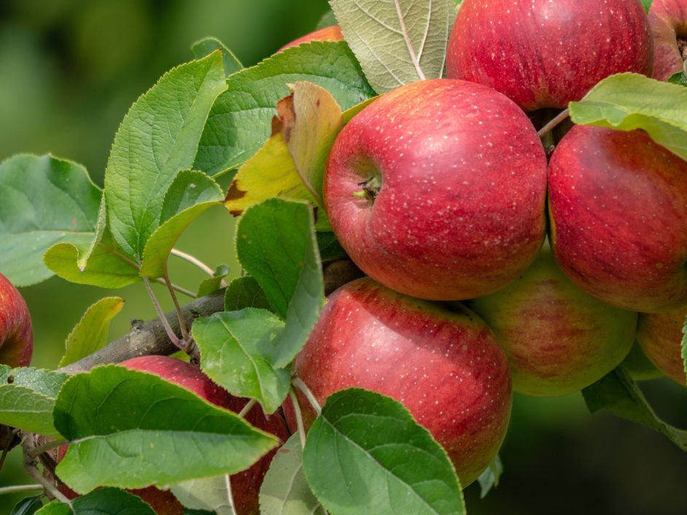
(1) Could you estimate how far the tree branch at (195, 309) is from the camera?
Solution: 51.9 centimeters
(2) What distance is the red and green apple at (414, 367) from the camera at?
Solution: 47.3 centimeters
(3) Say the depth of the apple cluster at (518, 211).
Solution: 46.4 centimeters
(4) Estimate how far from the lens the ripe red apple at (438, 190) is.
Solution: 45.7 centimeters
